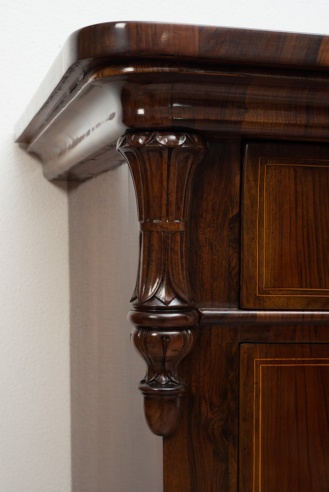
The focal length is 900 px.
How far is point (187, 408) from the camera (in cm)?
83.7
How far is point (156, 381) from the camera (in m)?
0.809
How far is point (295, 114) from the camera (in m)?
0.816
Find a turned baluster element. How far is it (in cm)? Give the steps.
Location: (163, 267)
Endpoints: (163, 133), (165, 435)
Size in pixels = √((165 − 163)² + (435 − 133)²) = 302 px
True size ≈ 27.0 cm
Depth = focal length × true size ÷ size in pixels = 900 × 27.0 ÷ 302 = 80.5 cm
